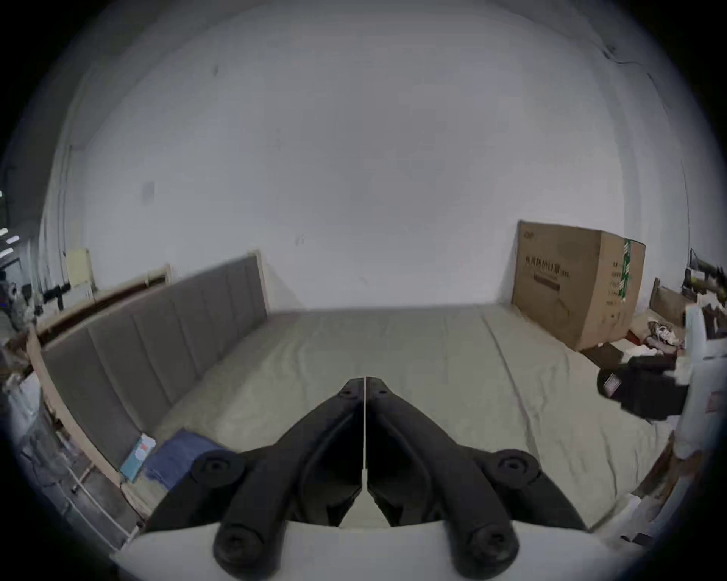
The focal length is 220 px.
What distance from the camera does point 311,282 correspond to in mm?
1175

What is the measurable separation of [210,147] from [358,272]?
1274 mm

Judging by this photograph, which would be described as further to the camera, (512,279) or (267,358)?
(512,279)

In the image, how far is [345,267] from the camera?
44.93 inches

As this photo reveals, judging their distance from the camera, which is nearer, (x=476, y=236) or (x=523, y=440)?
(x=523, y=440)

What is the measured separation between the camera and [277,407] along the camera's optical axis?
0.512 metres

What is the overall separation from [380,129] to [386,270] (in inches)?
29.97

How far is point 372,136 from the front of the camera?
92.1 centimetres

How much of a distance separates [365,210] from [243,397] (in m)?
0.971

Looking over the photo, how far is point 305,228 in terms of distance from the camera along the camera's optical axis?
1088 mm

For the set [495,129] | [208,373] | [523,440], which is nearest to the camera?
[523,440]

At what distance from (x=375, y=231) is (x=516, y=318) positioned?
2.819 feet

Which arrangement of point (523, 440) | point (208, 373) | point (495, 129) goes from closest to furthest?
1. point (523, 440)
2. point (208, 373)
3. point (495, 129)

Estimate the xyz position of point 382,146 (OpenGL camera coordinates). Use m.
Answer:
(0.094, 0.743, -0.936)

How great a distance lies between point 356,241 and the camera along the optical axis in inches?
43.15

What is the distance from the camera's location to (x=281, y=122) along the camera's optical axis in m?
0.901

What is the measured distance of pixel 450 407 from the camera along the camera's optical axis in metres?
0.482

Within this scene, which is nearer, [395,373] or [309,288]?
[395,373]

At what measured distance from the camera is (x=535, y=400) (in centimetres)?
42.6

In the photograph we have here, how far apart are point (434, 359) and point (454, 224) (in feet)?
2.369

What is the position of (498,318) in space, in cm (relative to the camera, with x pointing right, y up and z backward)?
(67.6, -13.5, -94.6)

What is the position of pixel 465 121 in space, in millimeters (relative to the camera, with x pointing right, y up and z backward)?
(553, 931, -849)

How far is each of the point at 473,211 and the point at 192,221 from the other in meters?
1.733
